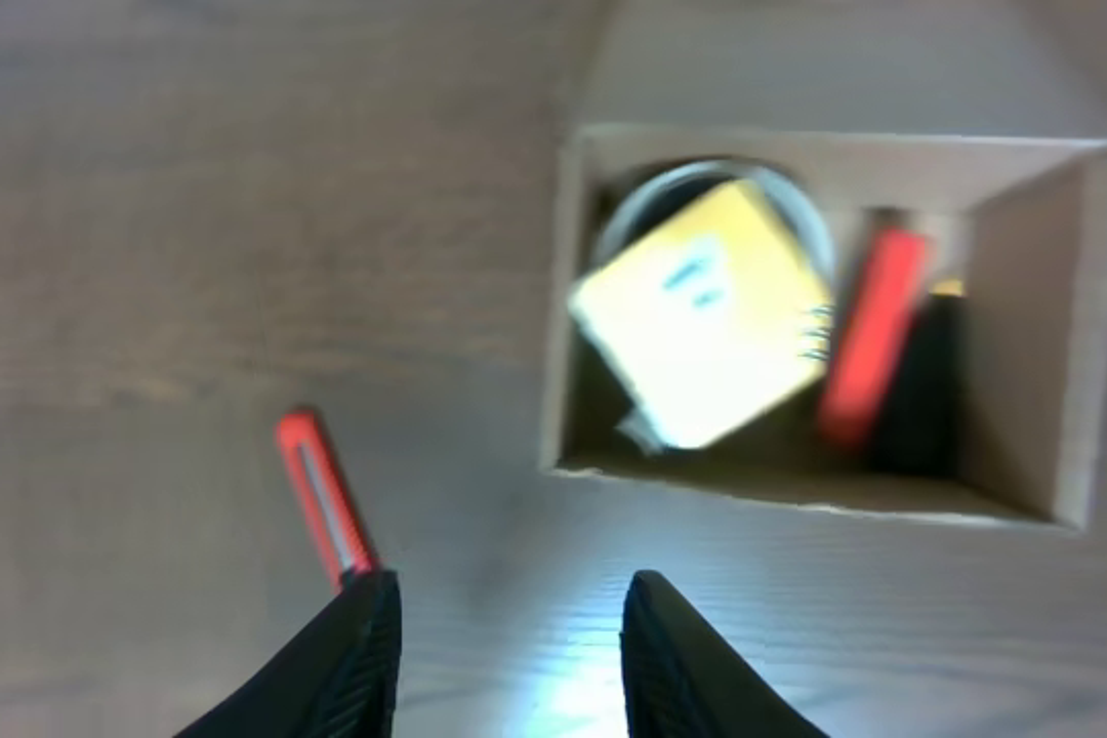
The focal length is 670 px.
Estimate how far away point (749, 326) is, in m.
0.246
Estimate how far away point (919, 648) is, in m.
0.333
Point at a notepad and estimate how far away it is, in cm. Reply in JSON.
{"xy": [700, 314], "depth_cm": 24.9}
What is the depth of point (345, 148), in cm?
38.9
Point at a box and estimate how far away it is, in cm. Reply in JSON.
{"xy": [946, 109], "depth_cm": 23.7}
